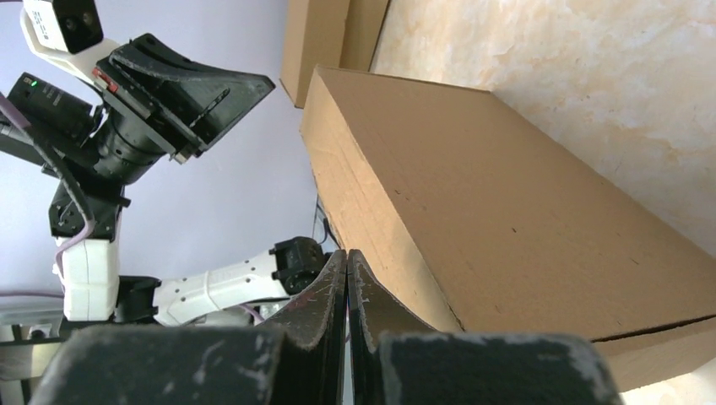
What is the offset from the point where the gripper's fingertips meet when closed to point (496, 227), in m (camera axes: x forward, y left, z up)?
(0.027, -0.071, 0.010)

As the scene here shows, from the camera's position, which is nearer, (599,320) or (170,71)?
(599,320)

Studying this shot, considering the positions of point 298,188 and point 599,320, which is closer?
point 599,320

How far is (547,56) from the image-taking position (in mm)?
303

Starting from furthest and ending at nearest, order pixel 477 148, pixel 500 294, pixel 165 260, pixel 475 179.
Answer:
pixel 165 260 → pixel 477 148 → pixel 475 179 → pixel 500 294

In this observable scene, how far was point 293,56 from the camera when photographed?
614 millimetres

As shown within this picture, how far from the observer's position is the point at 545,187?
220 millimetres

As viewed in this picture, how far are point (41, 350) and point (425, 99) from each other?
2.621 feet

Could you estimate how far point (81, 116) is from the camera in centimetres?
32.4

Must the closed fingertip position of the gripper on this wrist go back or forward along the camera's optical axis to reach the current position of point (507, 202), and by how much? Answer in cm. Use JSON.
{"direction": "forward", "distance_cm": 4.7}

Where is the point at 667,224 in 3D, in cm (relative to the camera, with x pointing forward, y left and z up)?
(22.1, -19.0, -1.2)

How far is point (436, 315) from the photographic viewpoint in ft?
0.454

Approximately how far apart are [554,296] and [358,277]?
90mm

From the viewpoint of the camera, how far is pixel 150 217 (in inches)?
30.57

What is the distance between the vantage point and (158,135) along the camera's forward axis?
11.97 inches

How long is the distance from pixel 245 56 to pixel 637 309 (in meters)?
0.758

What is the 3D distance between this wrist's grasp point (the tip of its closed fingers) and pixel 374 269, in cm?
3.8

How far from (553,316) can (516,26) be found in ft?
0.959

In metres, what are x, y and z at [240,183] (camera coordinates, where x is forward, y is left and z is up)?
(0.823, 0.266, 0.048)

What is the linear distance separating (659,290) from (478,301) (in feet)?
0.322

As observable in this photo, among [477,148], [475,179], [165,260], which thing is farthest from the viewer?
[165,260]

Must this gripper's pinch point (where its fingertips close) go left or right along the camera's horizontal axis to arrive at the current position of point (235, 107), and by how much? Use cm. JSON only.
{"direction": "left", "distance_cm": 10.0}

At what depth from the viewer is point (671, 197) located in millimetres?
220

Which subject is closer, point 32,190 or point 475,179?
point 475,179

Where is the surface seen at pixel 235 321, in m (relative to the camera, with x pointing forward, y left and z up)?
(0.707, 0.239, -0.226)

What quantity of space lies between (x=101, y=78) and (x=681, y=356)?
404 mm

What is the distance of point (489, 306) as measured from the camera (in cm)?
13.6
